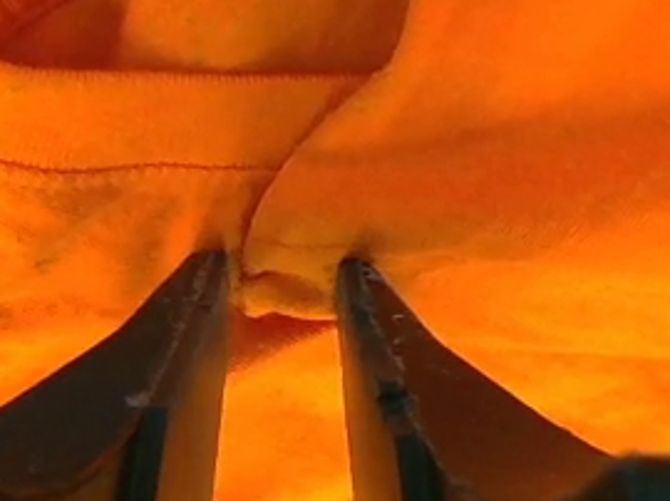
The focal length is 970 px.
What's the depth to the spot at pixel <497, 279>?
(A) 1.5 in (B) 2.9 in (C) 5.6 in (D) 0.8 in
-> (C)
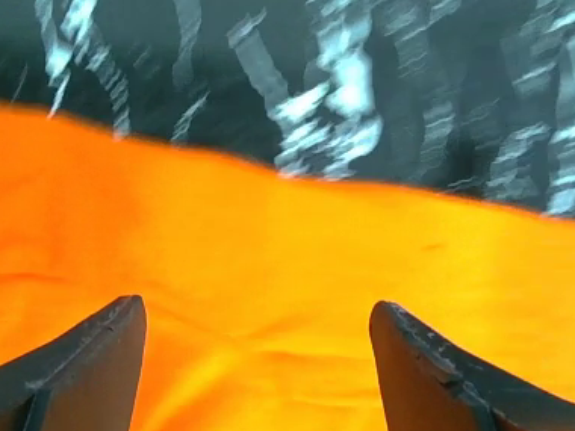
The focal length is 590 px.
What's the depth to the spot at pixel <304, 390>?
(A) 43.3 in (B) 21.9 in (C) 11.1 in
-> (C)
